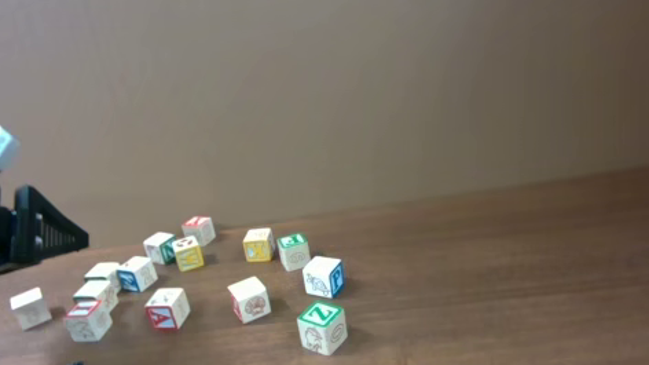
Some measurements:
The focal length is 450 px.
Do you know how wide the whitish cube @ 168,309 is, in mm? About 41 millimetres.
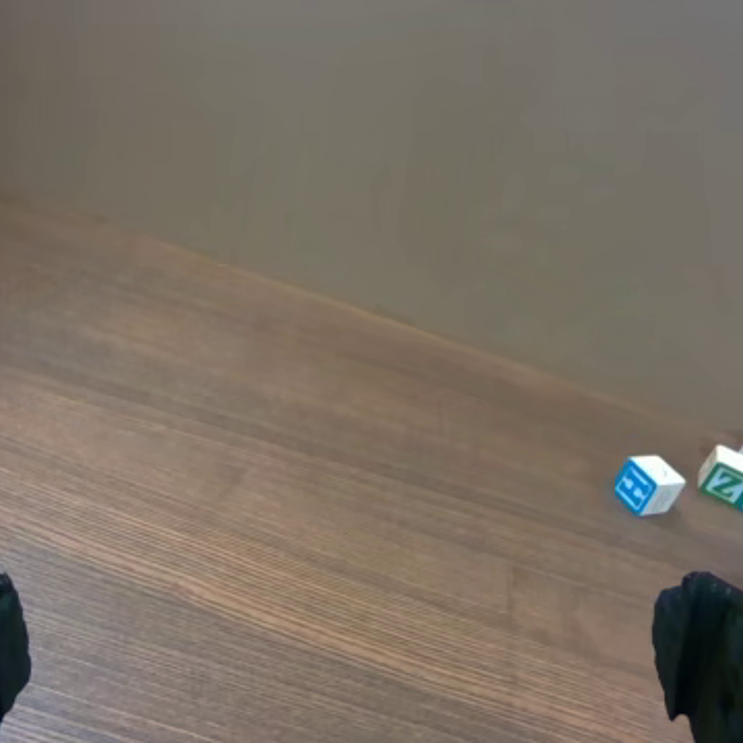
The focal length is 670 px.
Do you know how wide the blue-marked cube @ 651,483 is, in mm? About 42 millimetres.
